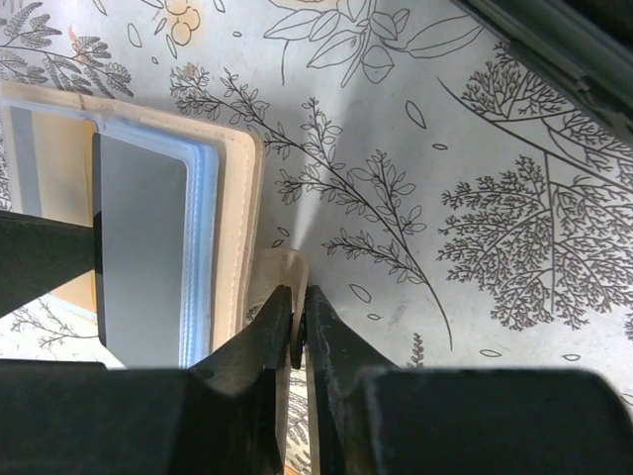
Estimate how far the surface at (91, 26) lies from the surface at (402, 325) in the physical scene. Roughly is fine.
158 millimetres

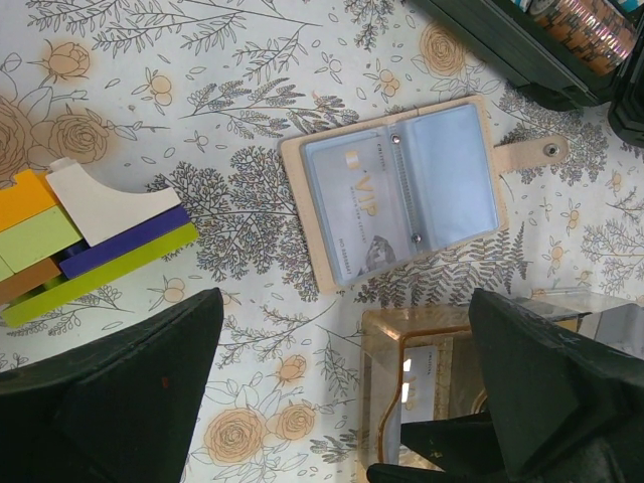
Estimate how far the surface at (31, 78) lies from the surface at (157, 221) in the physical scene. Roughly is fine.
97 millimetres

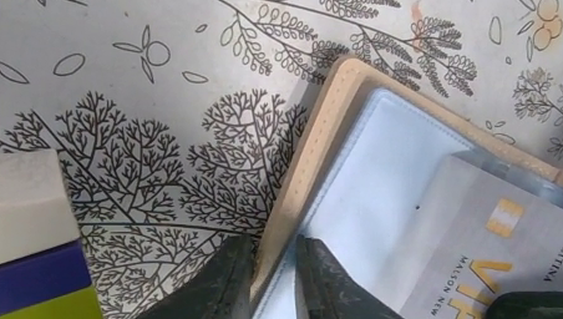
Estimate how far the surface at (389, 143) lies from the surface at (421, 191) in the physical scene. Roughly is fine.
21 millimetres

